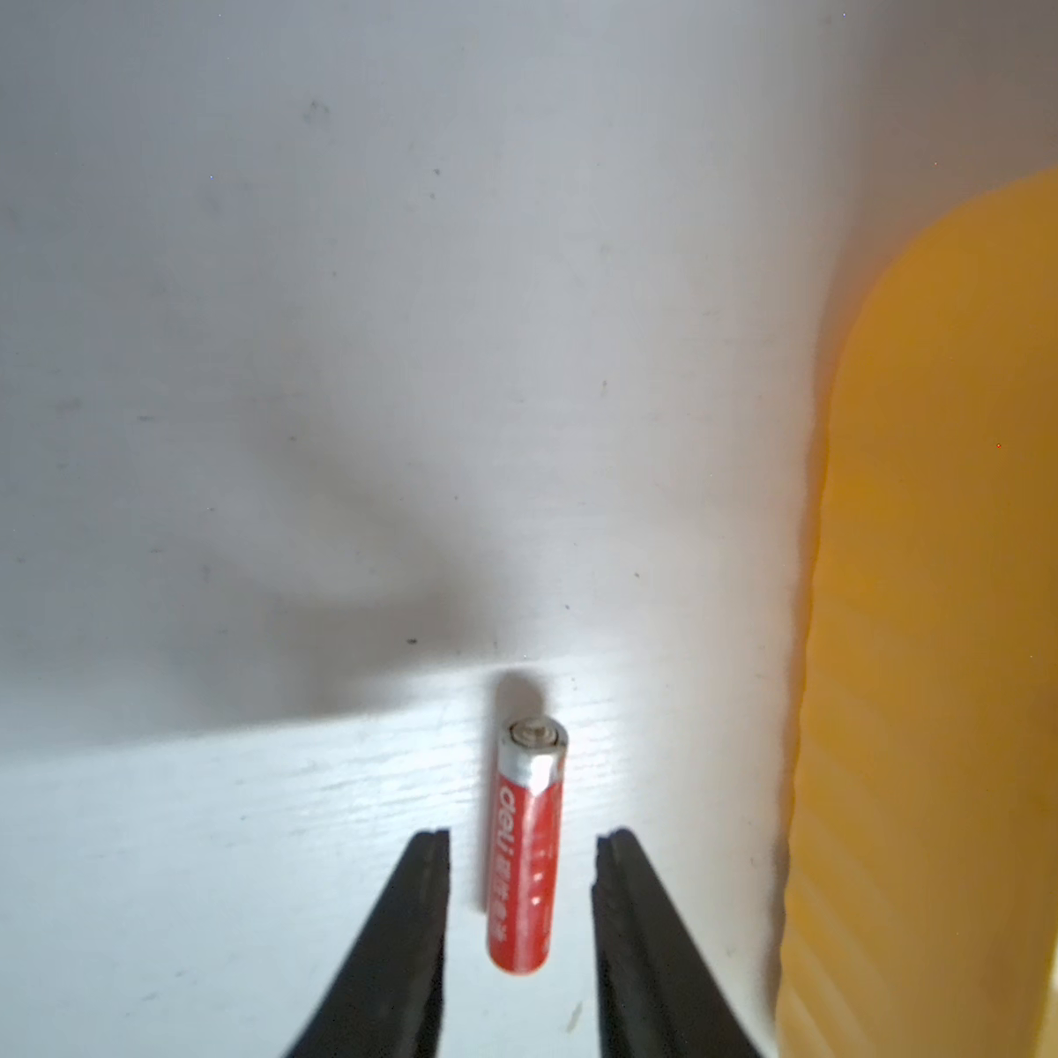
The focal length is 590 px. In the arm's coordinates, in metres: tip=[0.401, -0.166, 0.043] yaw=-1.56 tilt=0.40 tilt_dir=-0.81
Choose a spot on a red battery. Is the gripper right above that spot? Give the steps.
Red battery: pixel (524, 853)
Going straight down, the gripper lands at: (500, 787)
Error right in the image ≈ 0.004 m
Error up in the image ≈ -0.013 m
Image right, in the arm's axes = (cos(yaw), sin(yaw)) = (cos(-1.56), sin(-1.56)) = (0.011, -1.000)
Image up, in the arm's axes = (-sin(yaw), cos(yaw)) = (1.000, 0.011)
Move = error right * image right + error up * image up = 0.004 * (0.011, -1.000) + (-0.013) * (1.000, 0.011) = (-0.013, -0.004) m
New position = tip + move = (0.401, -0.166) + (-0.013, -0.004) = (0.388, -0.170) m
Length of the move = sqrt((-0.013)^2 + (-0.004)^2) = 0.014 m
Lined up (within 0.02 m)? 0.014 < 0.02, so yes
